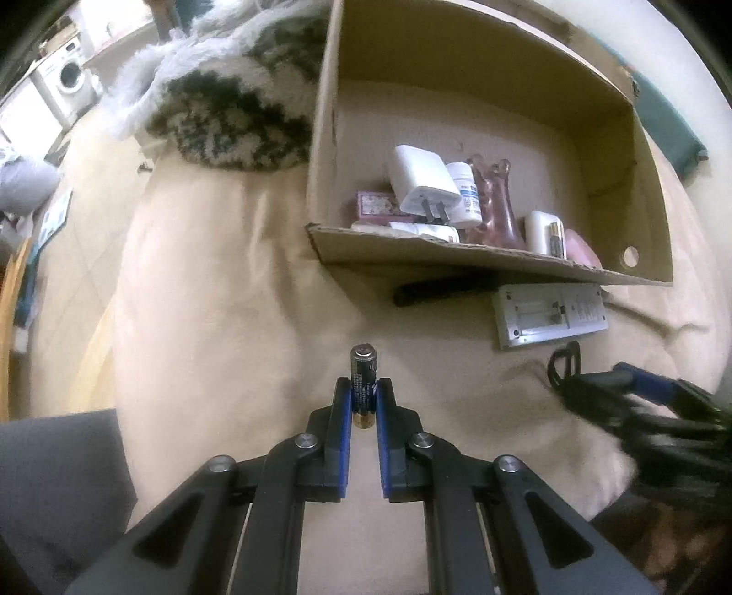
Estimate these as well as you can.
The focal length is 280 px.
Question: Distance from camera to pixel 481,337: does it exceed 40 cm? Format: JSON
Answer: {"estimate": false}

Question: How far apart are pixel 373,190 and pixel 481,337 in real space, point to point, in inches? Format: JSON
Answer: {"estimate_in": 5.1}

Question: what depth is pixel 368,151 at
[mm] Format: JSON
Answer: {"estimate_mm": 191}

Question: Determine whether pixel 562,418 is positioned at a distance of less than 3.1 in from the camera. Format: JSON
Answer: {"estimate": false}

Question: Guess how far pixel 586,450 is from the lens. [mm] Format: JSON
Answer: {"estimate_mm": 160}

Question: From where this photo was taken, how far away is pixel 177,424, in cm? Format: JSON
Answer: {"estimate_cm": 14.2}

